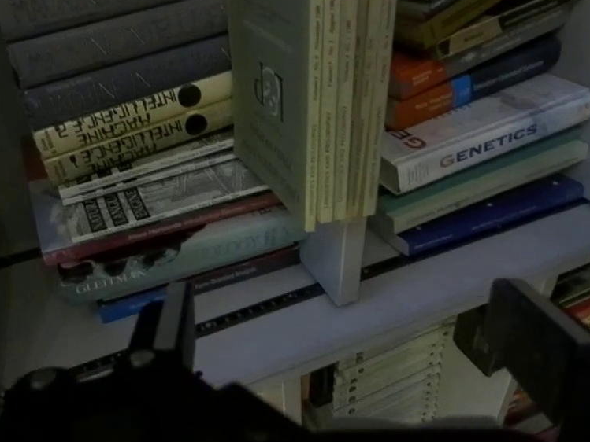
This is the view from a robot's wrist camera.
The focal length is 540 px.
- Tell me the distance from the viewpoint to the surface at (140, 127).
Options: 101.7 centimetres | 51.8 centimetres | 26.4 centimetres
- 51.8 centimetres
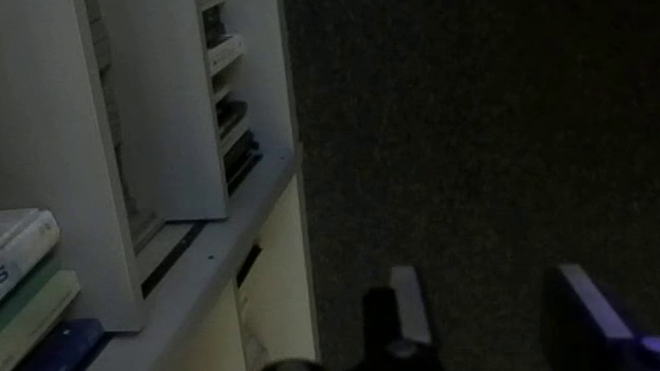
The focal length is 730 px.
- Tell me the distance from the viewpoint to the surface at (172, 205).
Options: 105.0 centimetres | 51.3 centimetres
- 105.0 centimetres
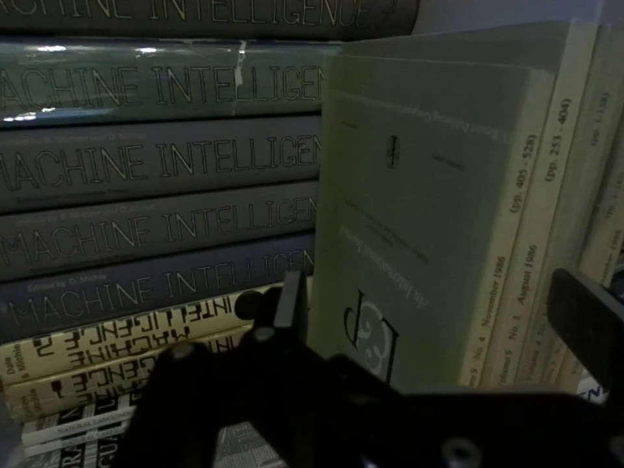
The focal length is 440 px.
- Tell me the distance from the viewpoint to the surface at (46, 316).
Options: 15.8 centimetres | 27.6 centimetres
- 27.6 centimetres
